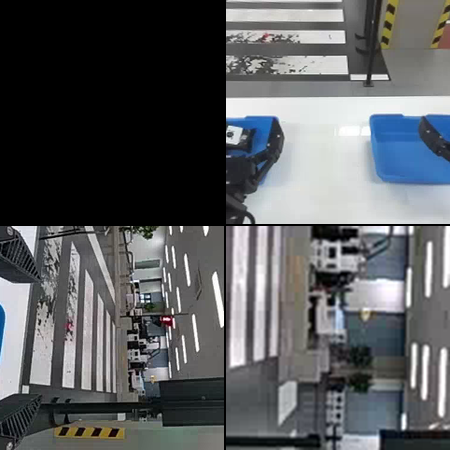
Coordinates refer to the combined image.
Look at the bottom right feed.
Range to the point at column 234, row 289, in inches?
approx. 165.3 in

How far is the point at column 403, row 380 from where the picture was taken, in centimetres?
approx. 1269.2 cm

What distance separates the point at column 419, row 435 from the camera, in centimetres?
approx. 172.1 cm

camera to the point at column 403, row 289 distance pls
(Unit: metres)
approx. 12.695 m

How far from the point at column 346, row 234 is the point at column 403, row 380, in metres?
approx. 4.566 m

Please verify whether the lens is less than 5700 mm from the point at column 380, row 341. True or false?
false

